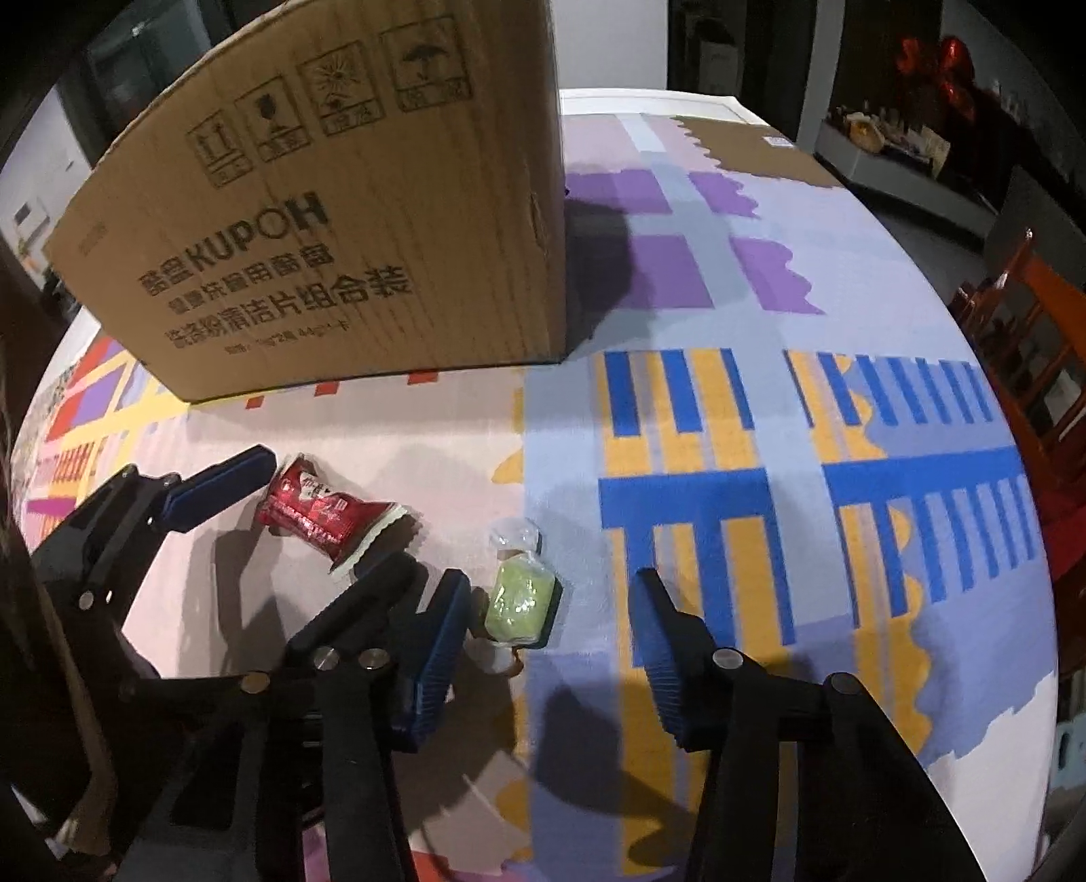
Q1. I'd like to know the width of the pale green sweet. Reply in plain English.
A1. 17 mm wide.

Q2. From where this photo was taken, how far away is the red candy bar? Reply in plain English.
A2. Around 125 mm.

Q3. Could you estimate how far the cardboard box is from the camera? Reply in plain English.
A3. Depth: 87 mm.

